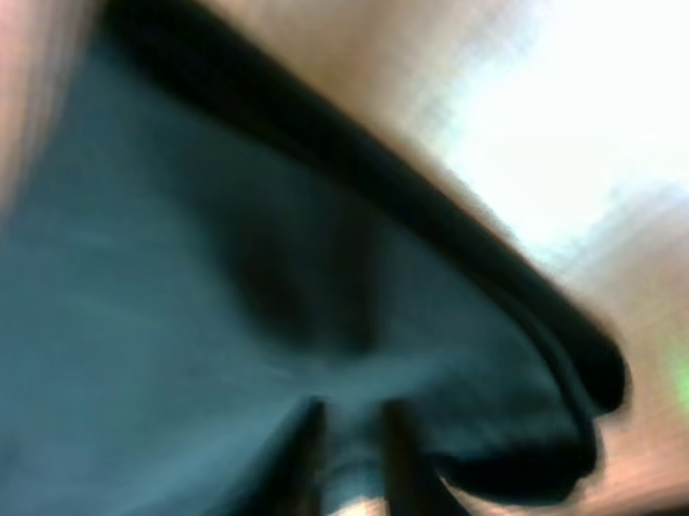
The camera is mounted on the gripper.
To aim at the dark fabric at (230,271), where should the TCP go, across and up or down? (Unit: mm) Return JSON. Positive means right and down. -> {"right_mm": -27, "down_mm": -20}
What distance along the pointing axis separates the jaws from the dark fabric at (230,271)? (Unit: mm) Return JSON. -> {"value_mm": 26}
